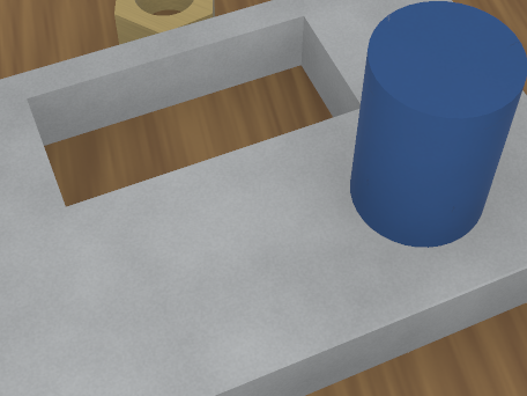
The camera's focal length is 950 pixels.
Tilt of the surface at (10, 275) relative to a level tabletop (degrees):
0
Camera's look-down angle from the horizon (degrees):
55
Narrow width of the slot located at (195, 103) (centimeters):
4.2
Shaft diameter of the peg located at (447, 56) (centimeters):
3.7
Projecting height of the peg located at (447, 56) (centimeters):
5.4
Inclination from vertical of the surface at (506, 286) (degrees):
0
